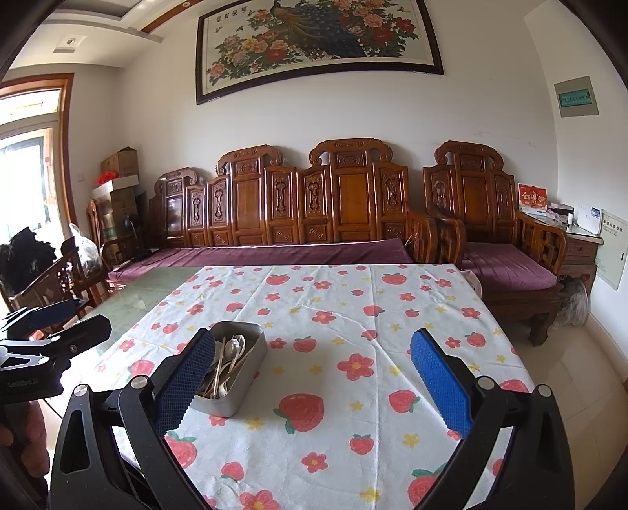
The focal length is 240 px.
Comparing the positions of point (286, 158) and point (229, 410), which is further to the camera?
point (286, 158)

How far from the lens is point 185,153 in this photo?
162.1 cm

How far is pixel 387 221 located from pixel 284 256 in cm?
64.9

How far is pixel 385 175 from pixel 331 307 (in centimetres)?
106.8

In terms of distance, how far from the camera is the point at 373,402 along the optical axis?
0.344 meters

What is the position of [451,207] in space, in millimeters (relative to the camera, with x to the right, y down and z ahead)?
(868, -359, 1303)

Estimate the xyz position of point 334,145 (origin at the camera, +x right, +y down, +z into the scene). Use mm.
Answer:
(141, -749, 1382)

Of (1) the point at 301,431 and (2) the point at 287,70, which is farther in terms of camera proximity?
(2) the point at 287,70

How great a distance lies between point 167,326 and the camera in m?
0.580

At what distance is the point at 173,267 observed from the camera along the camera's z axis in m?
1.023

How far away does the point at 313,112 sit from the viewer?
53.47 inches

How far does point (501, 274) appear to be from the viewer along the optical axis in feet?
2.709

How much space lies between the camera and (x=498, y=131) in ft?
3.610

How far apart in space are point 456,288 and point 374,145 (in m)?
1.064

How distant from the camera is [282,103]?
4.488 feet

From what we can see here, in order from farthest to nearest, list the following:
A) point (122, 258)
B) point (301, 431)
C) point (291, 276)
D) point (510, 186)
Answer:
point (122, 258)
point (510, 186)
point (291, 276)
point (301, 431)

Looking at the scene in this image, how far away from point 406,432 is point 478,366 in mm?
208
